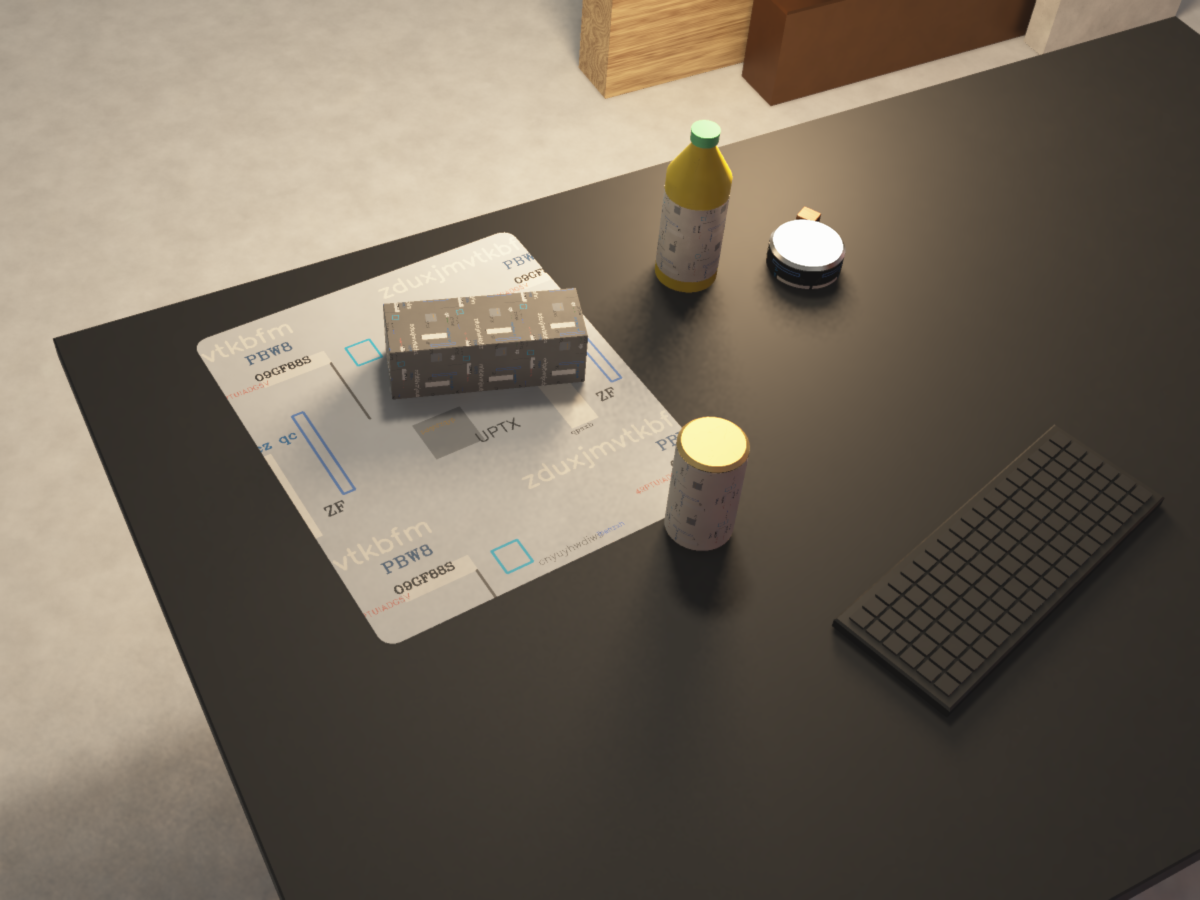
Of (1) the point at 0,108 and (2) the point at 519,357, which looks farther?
(1) the point at 0,108

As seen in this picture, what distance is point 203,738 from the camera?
1.905 metres

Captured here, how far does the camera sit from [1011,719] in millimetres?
1295

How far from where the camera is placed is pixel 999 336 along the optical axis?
1616 mm

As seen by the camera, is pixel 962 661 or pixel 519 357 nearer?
pixel 962 661

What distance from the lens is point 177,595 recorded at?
52.19 inches

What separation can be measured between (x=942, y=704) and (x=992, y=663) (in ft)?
0.220

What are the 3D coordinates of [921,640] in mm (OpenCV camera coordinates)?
(287, 170, 1324)

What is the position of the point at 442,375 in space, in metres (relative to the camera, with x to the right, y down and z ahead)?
(-0.157, -0.074, 1.484)

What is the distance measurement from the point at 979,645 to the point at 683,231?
53.5 centimetres

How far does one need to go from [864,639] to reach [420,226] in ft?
4.878

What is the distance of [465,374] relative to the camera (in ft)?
4.886

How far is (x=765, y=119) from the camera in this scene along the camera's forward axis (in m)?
2.858

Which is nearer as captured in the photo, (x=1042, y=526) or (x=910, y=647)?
(x=910, y=647)

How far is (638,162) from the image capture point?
2745mm

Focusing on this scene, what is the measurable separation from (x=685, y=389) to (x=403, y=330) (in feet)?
0.969

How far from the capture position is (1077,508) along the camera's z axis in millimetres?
1438
